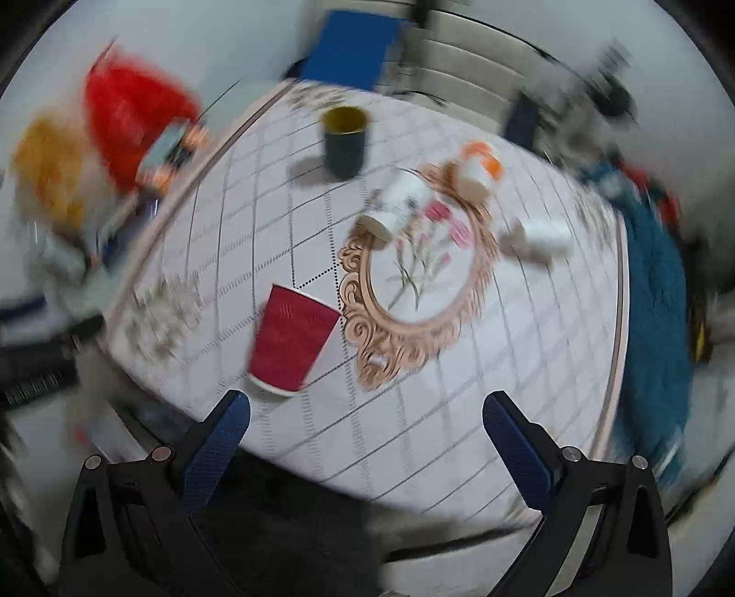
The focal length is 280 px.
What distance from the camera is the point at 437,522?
902mm

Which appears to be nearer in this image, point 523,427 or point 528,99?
point 523,427

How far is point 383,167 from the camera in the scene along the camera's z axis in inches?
16.68

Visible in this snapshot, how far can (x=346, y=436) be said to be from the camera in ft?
1.07

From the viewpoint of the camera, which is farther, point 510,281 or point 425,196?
point 510,281

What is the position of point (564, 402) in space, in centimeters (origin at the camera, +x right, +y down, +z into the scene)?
(31.3, 14.2, 34.7)

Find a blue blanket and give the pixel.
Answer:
(657, 294)

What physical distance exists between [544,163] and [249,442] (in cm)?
74.2

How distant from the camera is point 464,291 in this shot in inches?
14.92

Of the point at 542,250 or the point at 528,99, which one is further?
the point at 528,99

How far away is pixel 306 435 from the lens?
1.060 ft

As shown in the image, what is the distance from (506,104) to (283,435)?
1294 millimetres

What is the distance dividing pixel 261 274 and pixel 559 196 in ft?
1.89

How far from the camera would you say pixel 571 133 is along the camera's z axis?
4.373ft

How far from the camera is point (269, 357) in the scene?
0.966 ft

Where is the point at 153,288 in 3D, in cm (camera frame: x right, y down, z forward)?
(-33.5, -3.7, 35.7)

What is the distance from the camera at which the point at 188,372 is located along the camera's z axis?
331 millimetres

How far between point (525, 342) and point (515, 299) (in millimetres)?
67
